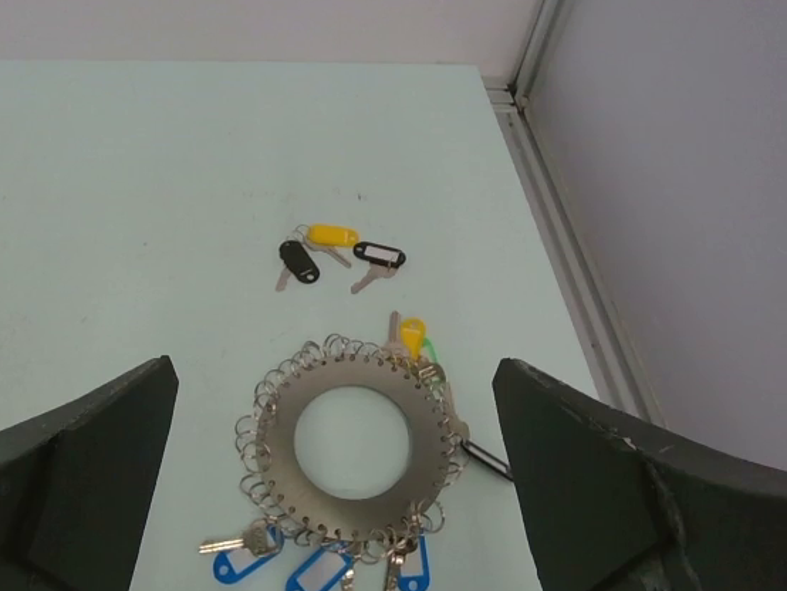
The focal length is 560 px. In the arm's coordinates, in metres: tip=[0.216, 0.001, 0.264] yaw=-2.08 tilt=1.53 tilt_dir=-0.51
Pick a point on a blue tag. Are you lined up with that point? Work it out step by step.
Blue tag: pixel (324, 568)
Spot straight below the gripper: (321, 572)
Gap right in the image ≈ 0.003 m
Gap up in the image ≈ 0.001 m
Image right, in the arm's axes = (cos(yaw), sin(yaw)) = (cos(-2.08), sin(-2.08)) = (-0.487, -0.873)
Image up, in the arm's axes = (-sin(yaw), cos(yaw)) = (0.873, -0.487)
Move = gap right * image right + gap up * image up = 0.003 * (-0.487, -0.873) + 0.001 * (0.873, -0.487) = (-0.001, -0.003) m
Target = tip + move = (0.216, 0.001) + (-0.001, -0.003) = (0.215, -0.002) m
Length of the move = sqrt((-0.001)^2 + (-0.003)^2) = 0.003 m
Lined up (within 0.02 m)? 0.003 < 0.02, so yes
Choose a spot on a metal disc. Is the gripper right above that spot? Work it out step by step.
Metal disc: pixel (350, 519)
Spot straight below the gripper: (321, 572)
Gap right in the image ≈ 0.019 m
Gap up in the image ≈ 0.031 m
Image right, in the arm's axes = (cos(yaw), sin(yaw)) = (cos(-2.08), sin(-2.08)) = (-0.487, -0.873)
Image up, in the arm's axes = (-sin(yaw), cos(yaw)) = (0.873, -0.487)
Move = gap right * image right + gap up * image up = 0.019 * (-0.487, -0.873) + 0.031 * (0.873, -0.487) = (0.018, -0.032) m
Target = tip + move = (0.216, 0.001) + (0.018, -0.032) = (0.234, -0.031) m
Length of the move = sqrt(0.018^2 + (-0.032)^2) = 0.037 m
Lined up (within 0.02 m)? 0.037 >= 0.02, so no
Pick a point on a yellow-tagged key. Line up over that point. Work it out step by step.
Yellow-tagged key: pixel (324, 235)
Spot straight below the gripper: (321, 572)
Gap right in the image ≈ -0.003 m
Gap up in the image ≈ 0.289 m
Image right, in the arm's axes = (cos(yaw), sin(yaw)) = (cos(-2.08), sin(-2.08)) = (-0.487, -0.873)
Image up, in the arm's axes = (-sin(yaw), cos(yaw)) = (0.873, -0.487)
Move = gap right * image right + gap up * image up = -0.003 * (-0.487, -0.873) + 0.289 * (0.873, -0.487) = (0.254, -0.138) m
Target = tip + move = (0.216, 0.001) + (0.254, -0.138) = (0.470, -0.137) m
Length of the move = sqrt(0.254^2 + (-0.138)^2) = 0.289 m
Already lined up (within 0.02 m)? 0.289 >= 0.02, so no
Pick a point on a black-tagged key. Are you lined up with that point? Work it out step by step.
Black-tagged key: pixel (293, 252)
Spot straight below the gripper: (321, 572)
Gap right in the image ≈ -0.031 m
Gap up in the image ≈ 0.268 m
Image right, in the arm's axes = (cos(yaw), sin(yaw)) = (cos(-2.08), sin(-2.08)) = (-0.487, -0.873)
Image up, in the arm's axes = (-sin(yaw), cos(yaw)) = (0.873, -0.487)
Move = gap right * image right + gap up * image up = -0.031 * (-0.487, -0.873) + 0.268 * (0.873, -0.487) = (0.249, -0.103) m
Target = tip + move = (0.216, 0.001) + (0.249, -0.103) = (0.465, -0.102) m
Length of the move = sqrt(0.249^2 + (-0.103)^2) = 0.269 m
Lined up (within 0.02 m)? 0.269 >= 0.02, so no
